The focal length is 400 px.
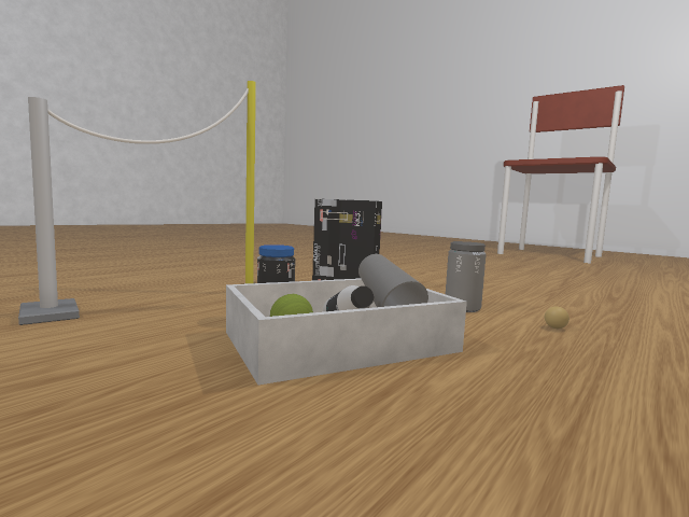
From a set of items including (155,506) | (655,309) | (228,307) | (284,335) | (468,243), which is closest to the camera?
(155,506)

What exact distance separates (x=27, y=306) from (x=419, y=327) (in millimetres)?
643

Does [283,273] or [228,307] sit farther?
[283,273]

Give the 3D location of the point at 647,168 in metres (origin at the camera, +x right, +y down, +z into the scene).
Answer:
(1.752, -0.520, 2.305)

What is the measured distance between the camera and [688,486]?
0.306 meters

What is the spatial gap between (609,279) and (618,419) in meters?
1.100

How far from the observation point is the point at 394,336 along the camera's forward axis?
0.522 m

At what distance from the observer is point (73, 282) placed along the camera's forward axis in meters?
0.930

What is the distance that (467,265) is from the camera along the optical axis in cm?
79.0

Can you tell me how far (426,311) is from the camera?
0.540m

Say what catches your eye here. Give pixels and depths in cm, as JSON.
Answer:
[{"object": "ball", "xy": [557, 317], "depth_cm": 70.0}, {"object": "cup", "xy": [388, 280], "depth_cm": 57.2}, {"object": "jar", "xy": [466, 273], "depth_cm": 79.2}, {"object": "box", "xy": [345, 237], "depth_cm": 97.0}]

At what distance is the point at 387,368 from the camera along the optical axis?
507mm

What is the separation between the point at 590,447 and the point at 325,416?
9.39 inches

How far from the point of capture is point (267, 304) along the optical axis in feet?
2.092

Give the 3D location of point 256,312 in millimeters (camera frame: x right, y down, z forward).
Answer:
(-102, 63, 465)

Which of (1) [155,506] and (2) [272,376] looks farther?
(2) [272,376]

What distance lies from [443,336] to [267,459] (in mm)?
317

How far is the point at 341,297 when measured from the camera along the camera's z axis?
0.574 metres
